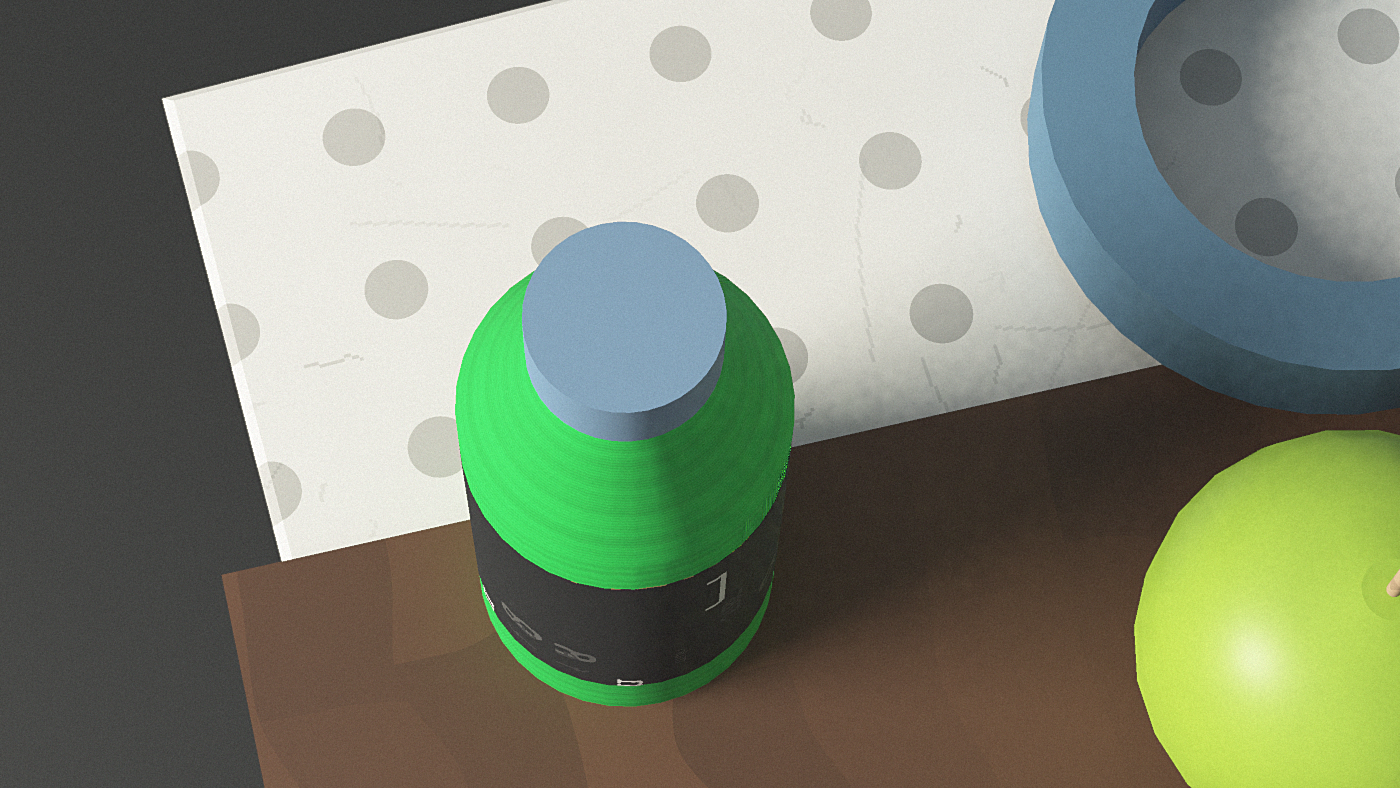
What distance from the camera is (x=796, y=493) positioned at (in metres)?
0.62

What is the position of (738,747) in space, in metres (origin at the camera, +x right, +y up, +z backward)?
(0.007, -0.063, -0.601)

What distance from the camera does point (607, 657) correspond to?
57.1cm

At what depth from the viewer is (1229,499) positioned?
22.10 inches

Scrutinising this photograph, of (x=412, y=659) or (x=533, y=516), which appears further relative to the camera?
(x=412, y=659)

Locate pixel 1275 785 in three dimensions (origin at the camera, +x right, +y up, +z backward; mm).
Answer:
(94, -64, -550)

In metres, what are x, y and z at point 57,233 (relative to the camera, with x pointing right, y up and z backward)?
(-0.245, 0.061, -1.284)

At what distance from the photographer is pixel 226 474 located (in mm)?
1253

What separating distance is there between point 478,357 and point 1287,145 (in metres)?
0.19

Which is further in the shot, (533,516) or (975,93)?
(975,93)

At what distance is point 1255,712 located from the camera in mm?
546

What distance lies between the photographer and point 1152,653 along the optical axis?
56.5cm

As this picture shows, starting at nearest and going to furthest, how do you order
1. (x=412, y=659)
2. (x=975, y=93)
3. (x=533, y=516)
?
(x=533, y=516)
(x=412, y=659)
(x=975, y=93)

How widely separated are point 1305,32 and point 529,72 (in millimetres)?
151

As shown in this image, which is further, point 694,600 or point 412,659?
point 412,659

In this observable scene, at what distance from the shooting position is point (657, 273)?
1.625 feet

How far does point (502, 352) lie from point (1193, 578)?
12.4 cm

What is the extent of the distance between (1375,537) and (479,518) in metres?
0.14

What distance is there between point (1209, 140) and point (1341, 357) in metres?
0.06

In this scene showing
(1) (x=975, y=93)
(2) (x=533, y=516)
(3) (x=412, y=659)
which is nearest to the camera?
(2) (x=533, y=516)

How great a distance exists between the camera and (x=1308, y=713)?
0.54 meters

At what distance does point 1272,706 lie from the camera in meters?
0.54

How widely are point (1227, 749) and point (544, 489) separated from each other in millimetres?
125
